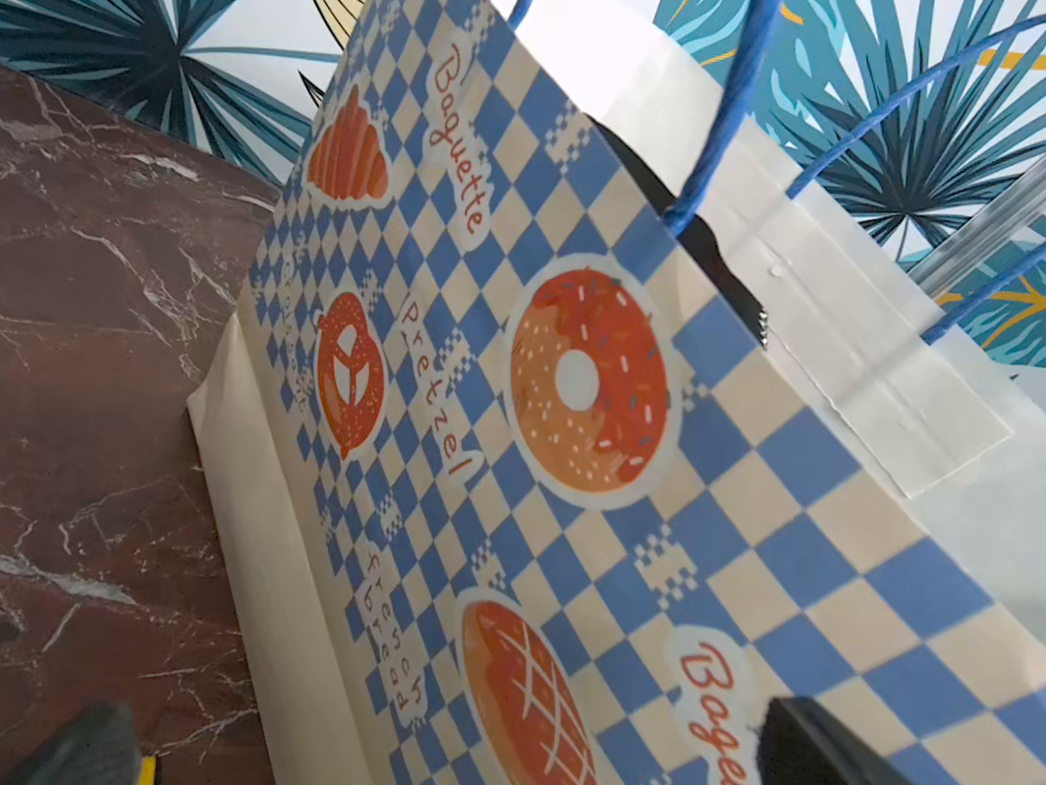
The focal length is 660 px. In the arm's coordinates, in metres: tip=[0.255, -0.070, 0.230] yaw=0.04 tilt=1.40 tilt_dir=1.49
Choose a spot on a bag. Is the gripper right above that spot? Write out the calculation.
Bag: pixel (595, 520)
Where the gripper would land: below the image
Error right in the image ≈ 0.036 m
Error up in the image ≈ 0.046 m
Image right, in the arm's axes = (cos(yaw), sin(yaw)) = (cos(0.04), sin(0.04)) = (0.999, 0.040)
Image up, in the arm's axes = (-sin(yaw), cos(yaw)) = (-0.040, 0.999)
Move = error right × image right + error up × image up = 0.036 × (0.999, 0.040) + 0.046 × (-0.040, 0.999) = (0.034, 0.047) m
Target = tip + move = (0.255, -0.070) + (0.034, 0.047) = (0.289, -0.023) m
Length of the move = √(0.034² + 0.047²) = 0.058 m
Lined up (within 0.02 m)? 0.058 ≥ 0.02, so no
